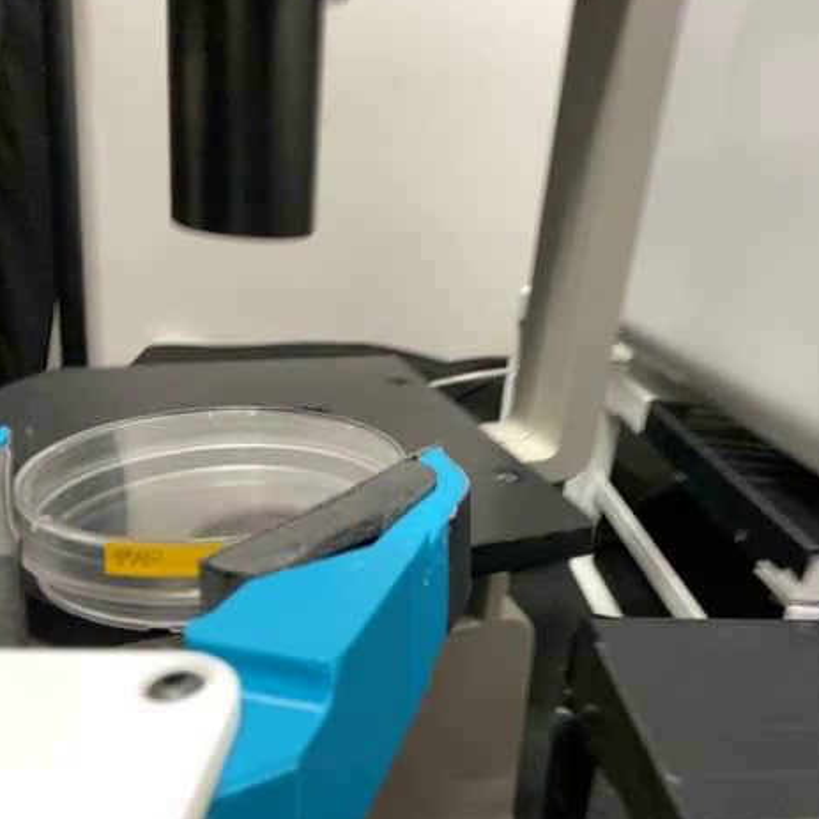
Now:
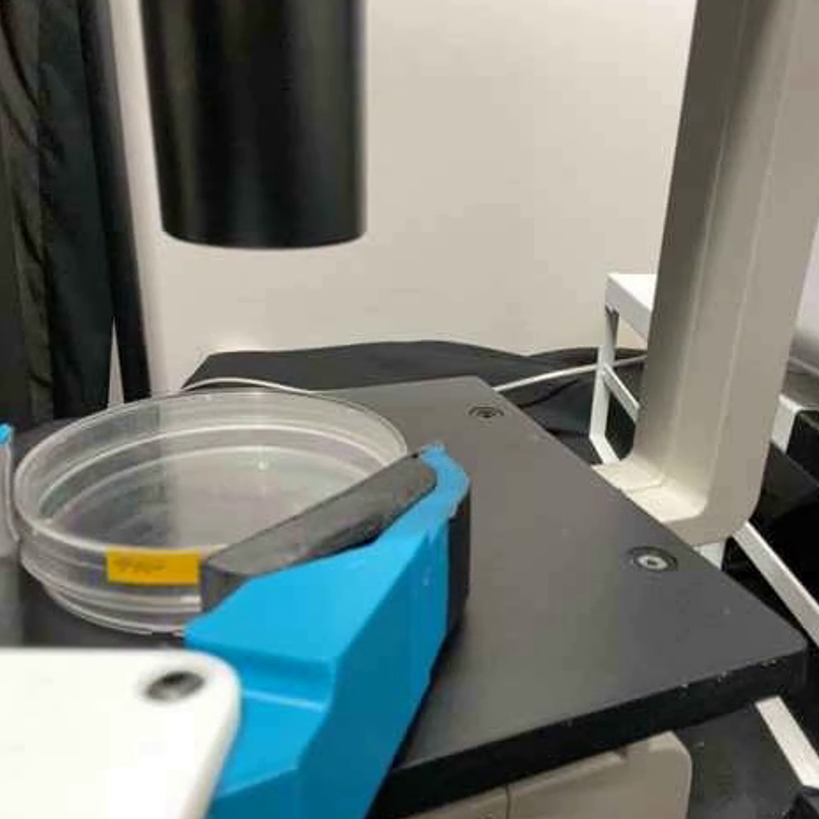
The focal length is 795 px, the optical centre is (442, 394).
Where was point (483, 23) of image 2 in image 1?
[416, 61]
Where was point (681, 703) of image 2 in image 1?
[514, 553]
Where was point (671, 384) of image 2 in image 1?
[535, 364]
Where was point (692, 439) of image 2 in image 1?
[548, 403]
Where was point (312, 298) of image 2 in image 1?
[246, 296]
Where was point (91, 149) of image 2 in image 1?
[44, 145]
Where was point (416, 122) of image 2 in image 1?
[351, 143]
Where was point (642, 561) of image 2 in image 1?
[500, 477]
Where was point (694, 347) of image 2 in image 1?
[551, 334]
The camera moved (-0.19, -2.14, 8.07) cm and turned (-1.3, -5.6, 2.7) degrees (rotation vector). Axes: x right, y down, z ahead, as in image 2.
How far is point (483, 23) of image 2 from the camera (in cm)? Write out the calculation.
Match in image 1: (416, 61)
Lens distortion: small
Without the rotation = (416, 61) rotated by (1.3, 5.6, -2.7) degrees = (478, 39)
Shift in y = 39 − 23 = 16 px
Pixels from centre = 39 − 394 = -355 px
Depth = (focal length × move down − pixels from centre × move ahead) ÷ shift = (795 × (-2.14) − (-355) × 8.07) ÷ 16 = (-1701.3 − (-2864.85)) ÷ 16 = 1163.55 ÷ 16 = 72.7 cm
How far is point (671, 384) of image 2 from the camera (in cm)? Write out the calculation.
Match in image 1: (535, 364)
Lens distortion: small
Without the rotation = (535, 364) rotated by (1.3, 5.6, -2.7) degrees = (613, 339)
Shift in x = 613 − 671 = -58 px
Pixels from centre = 613 − 442 = 171 px
Depth = (focal length × move right − pixels from centre × move ahead) ÷ shift = (795 × (-0.19) − 171 × 8.07) ÷ (-58) = (-151.05 − 1379.97) ÷ (-58) = -1531.02 ÷ (-58) = 26.4 cm
